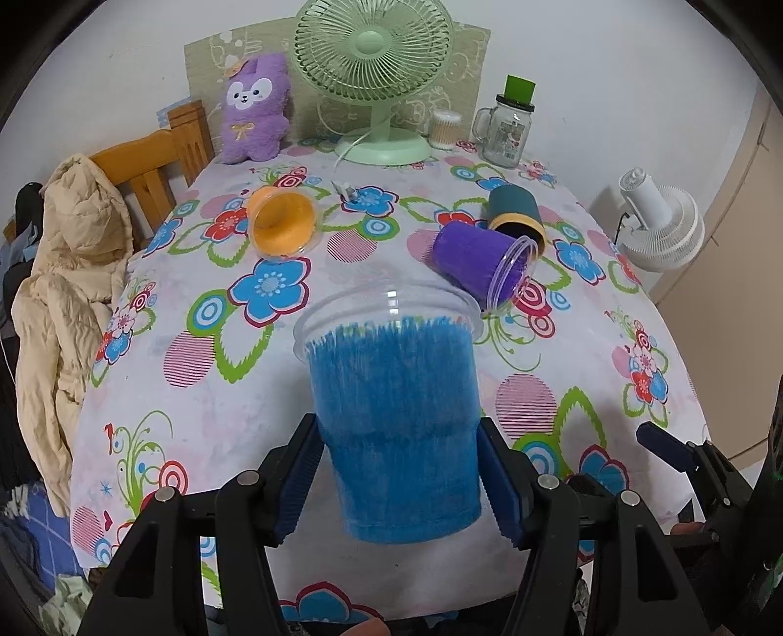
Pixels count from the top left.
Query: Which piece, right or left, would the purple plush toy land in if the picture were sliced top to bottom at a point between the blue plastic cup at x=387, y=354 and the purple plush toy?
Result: left
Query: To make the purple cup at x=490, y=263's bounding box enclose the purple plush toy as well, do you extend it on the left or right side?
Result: left
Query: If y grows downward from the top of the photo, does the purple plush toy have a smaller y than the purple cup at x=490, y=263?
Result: yes
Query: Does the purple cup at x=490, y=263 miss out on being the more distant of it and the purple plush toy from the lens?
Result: yes
